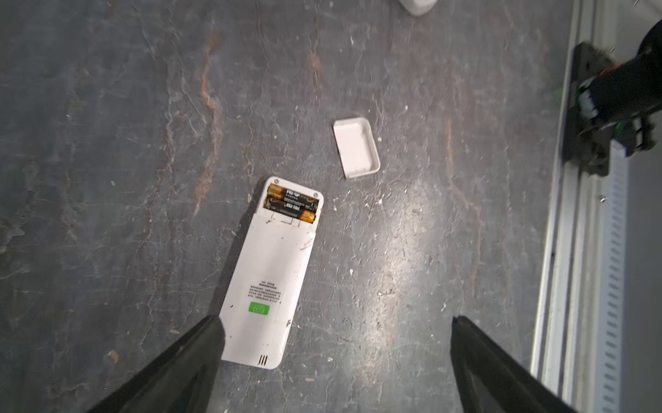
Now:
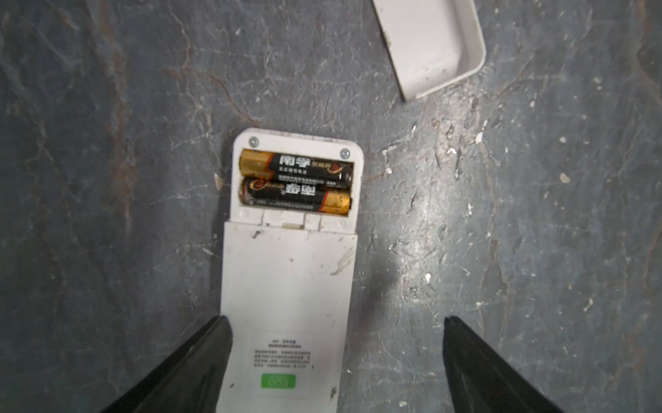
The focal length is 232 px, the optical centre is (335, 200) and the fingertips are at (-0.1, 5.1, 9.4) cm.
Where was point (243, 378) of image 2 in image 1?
[239, 302]
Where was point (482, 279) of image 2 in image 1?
[381, 278]
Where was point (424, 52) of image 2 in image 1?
[355, 160]
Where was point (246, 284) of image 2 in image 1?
[256, 246]
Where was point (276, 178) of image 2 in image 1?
[283, 199]
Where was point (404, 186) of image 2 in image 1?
[342, 218]
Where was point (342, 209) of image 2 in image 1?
[310, 219]
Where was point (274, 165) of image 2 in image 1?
[283, 192]
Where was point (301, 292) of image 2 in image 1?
[283, 256]
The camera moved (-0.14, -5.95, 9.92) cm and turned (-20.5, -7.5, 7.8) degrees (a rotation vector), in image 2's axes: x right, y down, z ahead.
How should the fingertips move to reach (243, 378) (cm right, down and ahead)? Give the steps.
Match in image 1: (239, 302)
Lens distortion: small
Corrected for the turn = (239, 302) rotated by (20.5, 7.5, -7.8) degrees = (287, 220)
Parallax in y = 220 − 378 = -158 px
Pixels from centre = 220 − 200 = 20 px
Depth = (focal length × move down − pixels from centre × move ahead) ÷ parallax = (232 × (-5.95) − 20 × 9.92) ÷ (-158) = (-1380.4 − 198.4) ÷ (-158) = -1578.8 ÷ (-158) = 10.0 cm
Right of the camera ≈ -4.0 cm
Down from the camera ≈ 7.2 cm
Offset = (right, down, depth) − fingertips = (-4.0, 7.2, 10.0) − (-0.1, 5.1, 9.4) = (-3.9, 2.1, 0.6) cm
Would closing now pinch that exact spot? no
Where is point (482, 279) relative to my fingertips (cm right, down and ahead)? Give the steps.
Match in image 1: (381, 278)
Lens distortion: small
Corrected for the turn = (381, 278) rotated by (20.5, 7.5, -7.8) degrees = (415, 185)
Parallax in y = 185 − 279 = -94 px
Pixels from centre = 185 − 200 = -15 px
Depth = (focal length × move down − pixels from centre × move ahead) ÷ parallax = (232 × (-5.95) − (-15) × 9.92) ÷ (-94) = (-1380.4 − (-148.8)) ÷ (-94) = -1231.6 ÷ (-94) = 13.1 cm
Right of the camera ≈ 8.4 cm
Down from the camera ≈ 4.2 cm
Offset = (right, down, depth) − fingertips = (8.4, 4.2, 13.1) − (-0.1, 5.1, 9.4) = (8.5, -0.9, 3.7) cm
Would closing now pinch that exact spot? no
